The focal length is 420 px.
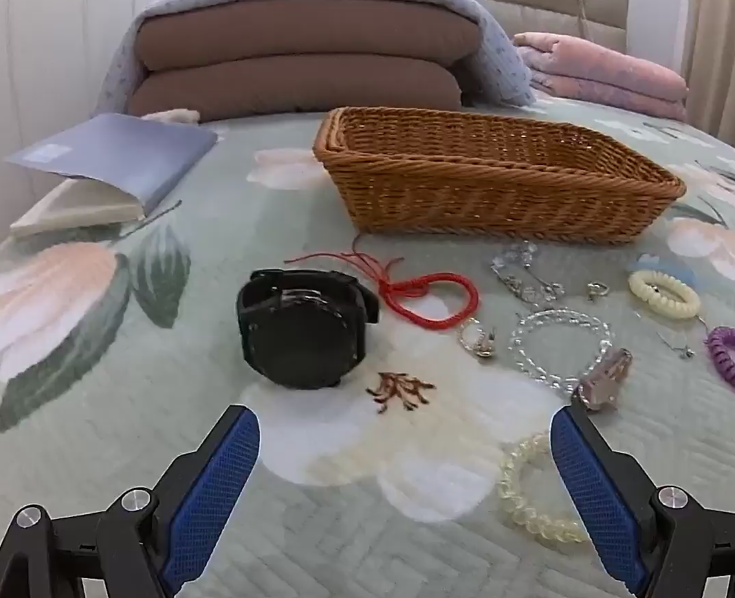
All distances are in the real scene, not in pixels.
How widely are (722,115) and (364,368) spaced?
2.288 meters

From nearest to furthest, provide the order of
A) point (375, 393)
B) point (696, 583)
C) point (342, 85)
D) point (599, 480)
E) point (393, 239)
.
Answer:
point (696, 583)
point (599, 480)
point (375, 393)
point (393, 239)
point (342, 85)

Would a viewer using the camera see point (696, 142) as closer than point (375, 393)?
No

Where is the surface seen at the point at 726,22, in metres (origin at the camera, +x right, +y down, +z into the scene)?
(1.698, -1.367, 1.155)

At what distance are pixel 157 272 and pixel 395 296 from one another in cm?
16.2

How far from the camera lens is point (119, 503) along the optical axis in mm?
67

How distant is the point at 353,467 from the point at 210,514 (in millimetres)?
82

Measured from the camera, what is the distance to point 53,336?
0.211m

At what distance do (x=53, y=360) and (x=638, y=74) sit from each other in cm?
164.7

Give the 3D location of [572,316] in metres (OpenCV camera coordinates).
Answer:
(0.119, 0.011, 0.227)

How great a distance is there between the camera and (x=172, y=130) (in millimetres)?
490

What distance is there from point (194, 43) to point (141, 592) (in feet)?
2.550

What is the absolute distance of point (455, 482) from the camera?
5.79 inches

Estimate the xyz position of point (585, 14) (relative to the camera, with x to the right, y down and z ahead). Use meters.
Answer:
(0.985, -1.346, 1.465)

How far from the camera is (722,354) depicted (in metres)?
0.180

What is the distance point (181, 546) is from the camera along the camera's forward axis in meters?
0.065

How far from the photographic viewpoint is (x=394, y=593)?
0.113 meters

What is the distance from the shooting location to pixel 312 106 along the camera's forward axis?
692 mm

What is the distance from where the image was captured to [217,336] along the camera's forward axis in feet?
0.704

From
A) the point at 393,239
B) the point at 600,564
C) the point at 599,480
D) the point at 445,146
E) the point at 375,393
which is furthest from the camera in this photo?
the point at 445,146

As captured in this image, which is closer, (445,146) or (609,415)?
(609,415)

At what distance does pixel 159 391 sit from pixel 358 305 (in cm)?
10.4
